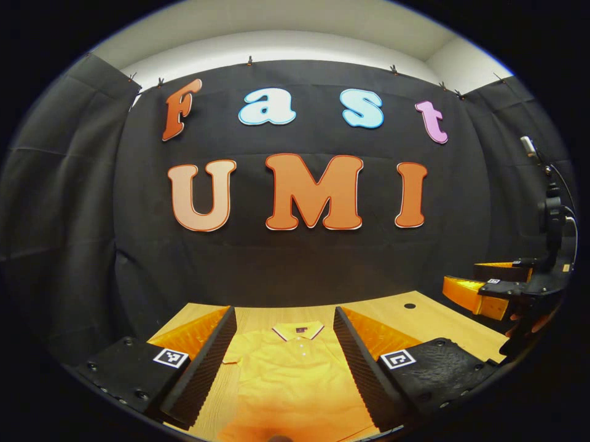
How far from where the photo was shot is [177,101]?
0.76 metres

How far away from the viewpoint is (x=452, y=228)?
0.80 meters

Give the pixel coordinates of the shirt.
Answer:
(292, 380)

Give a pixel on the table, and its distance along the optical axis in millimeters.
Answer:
(433,319), 519 millimeters

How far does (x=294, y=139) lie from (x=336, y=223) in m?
0.44

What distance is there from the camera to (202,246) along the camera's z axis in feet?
2.56

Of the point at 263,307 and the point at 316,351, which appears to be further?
the point at 263,307

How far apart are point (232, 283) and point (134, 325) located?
59.2cm

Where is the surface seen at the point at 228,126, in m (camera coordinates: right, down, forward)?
(-0.296, -0.497, 0.768)

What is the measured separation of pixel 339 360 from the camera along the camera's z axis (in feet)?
1.35

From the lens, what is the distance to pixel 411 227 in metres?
0.79

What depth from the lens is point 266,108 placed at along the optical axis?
0.78m

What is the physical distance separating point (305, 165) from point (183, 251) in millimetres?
685

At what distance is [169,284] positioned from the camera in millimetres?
738

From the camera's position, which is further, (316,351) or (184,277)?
(184,277)

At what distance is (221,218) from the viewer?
0.77 m

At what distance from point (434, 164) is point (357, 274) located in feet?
2.43

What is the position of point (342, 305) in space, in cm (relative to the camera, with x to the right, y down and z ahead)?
(21.6, 42.9, 79.3)

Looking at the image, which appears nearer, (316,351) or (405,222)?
(316,351)
